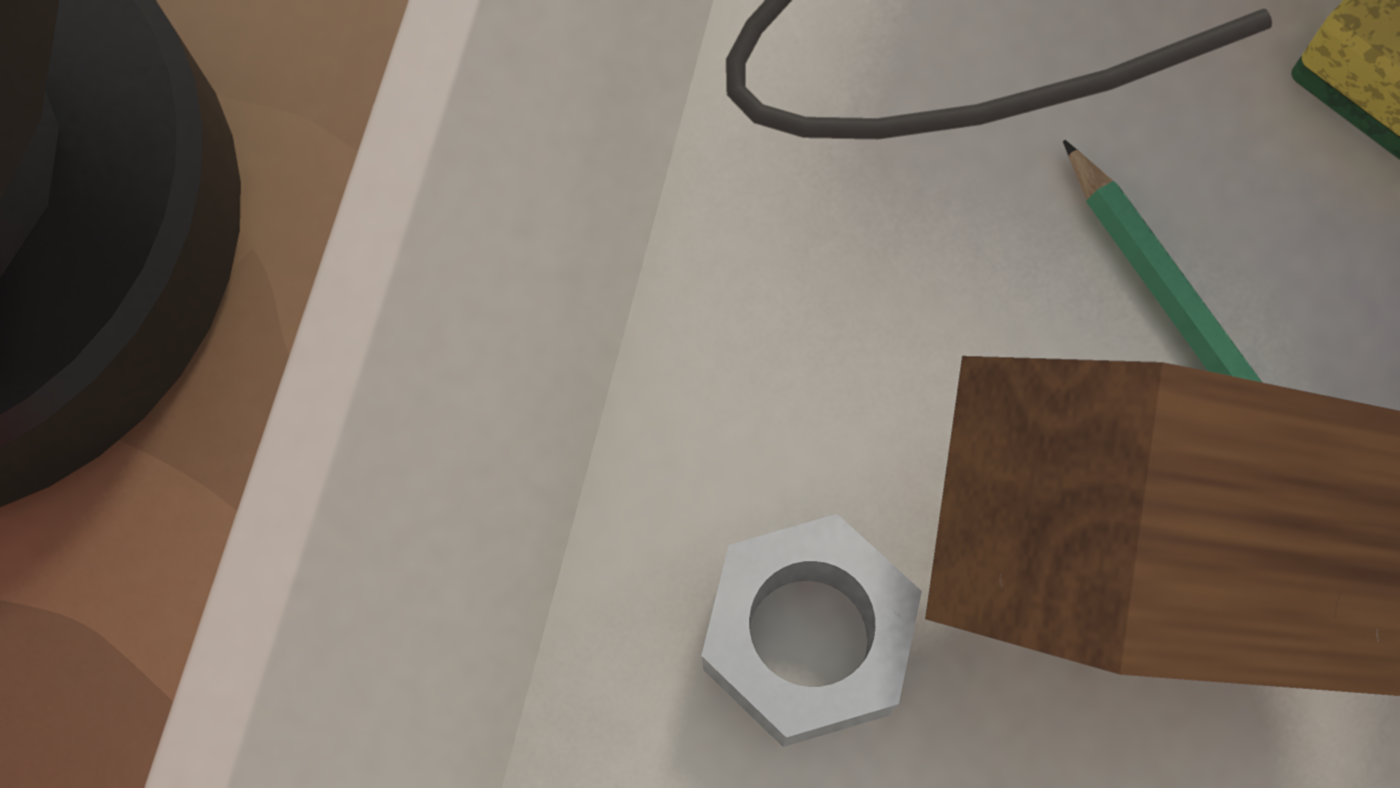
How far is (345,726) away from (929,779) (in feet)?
0.51

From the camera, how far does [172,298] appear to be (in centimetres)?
32.1

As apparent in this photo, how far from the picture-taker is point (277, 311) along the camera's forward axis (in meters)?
0.35

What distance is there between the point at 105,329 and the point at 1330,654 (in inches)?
9.27

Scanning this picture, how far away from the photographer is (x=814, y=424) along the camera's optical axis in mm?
334

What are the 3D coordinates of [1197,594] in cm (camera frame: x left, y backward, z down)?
(-7.8, -24.5, 3.2)

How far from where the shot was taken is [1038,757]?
1.023 ft

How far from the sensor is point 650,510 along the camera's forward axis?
12.94 inches

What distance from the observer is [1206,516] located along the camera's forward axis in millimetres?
246

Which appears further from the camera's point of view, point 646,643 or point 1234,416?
point 646,643

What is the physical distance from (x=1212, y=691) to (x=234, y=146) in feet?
0.80

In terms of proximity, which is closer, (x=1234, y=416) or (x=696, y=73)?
(x=1234, y=416)

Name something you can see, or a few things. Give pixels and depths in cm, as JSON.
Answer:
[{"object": "nut", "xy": [838, 569], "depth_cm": 30.6}]

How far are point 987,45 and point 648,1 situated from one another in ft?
0.36

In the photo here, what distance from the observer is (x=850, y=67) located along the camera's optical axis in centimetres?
36.0

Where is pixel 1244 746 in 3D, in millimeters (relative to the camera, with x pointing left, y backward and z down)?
(-109, -312, 70)

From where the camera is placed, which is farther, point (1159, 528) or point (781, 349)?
point (781, 349)

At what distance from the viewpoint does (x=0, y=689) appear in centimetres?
32.3
